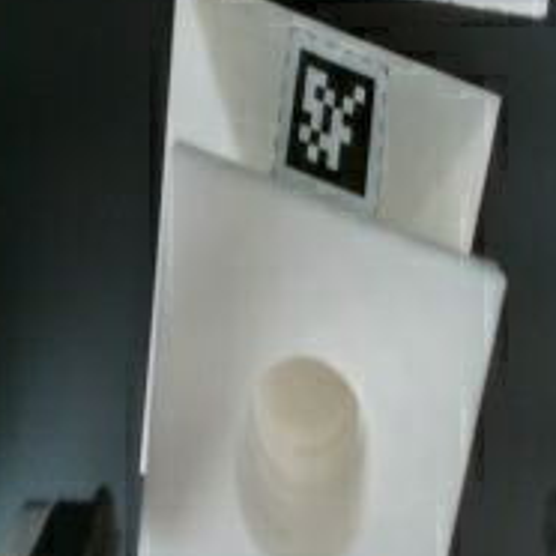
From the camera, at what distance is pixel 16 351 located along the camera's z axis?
0.155 meters

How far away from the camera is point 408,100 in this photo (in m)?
0.122

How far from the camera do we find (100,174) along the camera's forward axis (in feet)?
0.473

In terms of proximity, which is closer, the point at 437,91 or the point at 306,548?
the point at 306,548

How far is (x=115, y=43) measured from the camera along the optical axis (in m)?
0.137

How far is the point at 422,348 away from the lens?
0.080 meters

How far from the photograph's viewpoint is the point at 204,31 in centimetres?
12.2

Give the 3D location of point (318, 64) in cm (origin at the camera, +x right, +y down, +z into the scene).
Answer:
(1.0, -3.1, 12.0)

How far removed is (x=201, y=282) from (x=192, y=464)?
2.0cm

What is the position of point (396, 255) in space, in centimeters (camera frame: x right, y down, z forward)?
(2.0, -0.2, 7.8)

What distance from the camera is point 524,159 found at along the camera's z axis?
13.6 centimetres

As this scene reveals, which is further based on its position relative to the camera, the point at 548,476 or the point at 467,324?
the point at 548,476

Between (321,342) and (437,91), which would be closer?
(321,342)

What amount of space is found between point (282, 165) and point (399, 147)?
0.031 m

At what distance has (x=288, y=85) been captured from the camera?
0.388 feet

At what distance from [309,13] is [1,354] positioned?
11.5 centimetres

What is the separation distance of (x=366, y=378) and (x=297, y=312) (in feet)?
0.045

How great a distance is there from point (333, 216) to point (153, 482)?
0.042 meters

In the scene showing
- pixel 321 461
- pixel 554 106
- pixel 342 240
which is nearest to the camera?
pixel 342 240

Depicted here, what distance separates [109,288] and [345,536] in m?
0.093

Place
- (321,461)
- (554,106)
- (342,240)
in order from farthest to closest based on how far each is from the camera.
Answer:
(554,106) → (321,461) → (342,240)

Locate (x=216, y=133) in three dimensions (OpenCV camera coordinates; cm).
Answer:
(-1.6, -2.1, 12.3)

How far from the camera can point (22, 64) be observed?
140 mm
